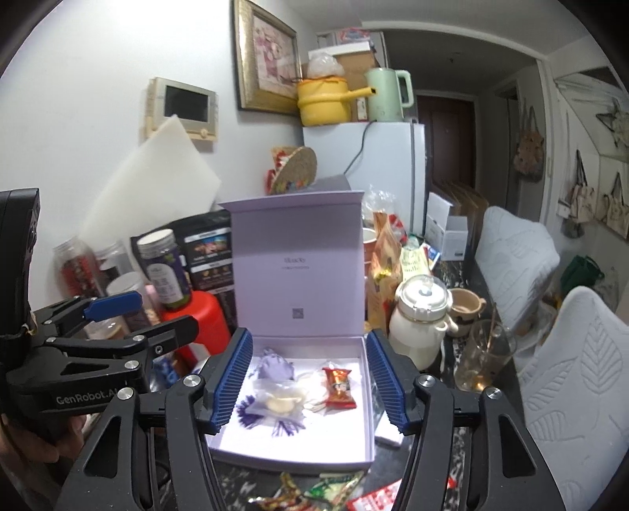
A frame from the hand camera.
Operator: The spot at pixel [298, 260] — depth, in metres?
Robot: 0.395 m
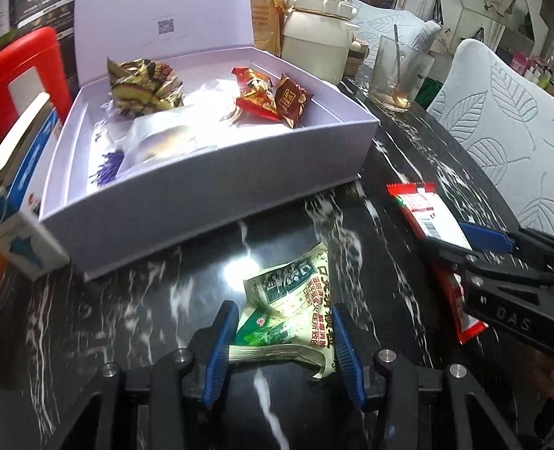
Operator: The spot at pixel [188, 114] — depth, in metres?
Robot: 0.178 m
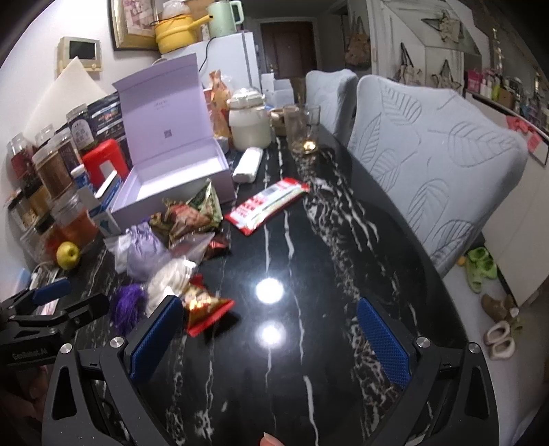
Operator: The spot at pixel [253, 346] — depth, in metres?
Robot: 0.179 m
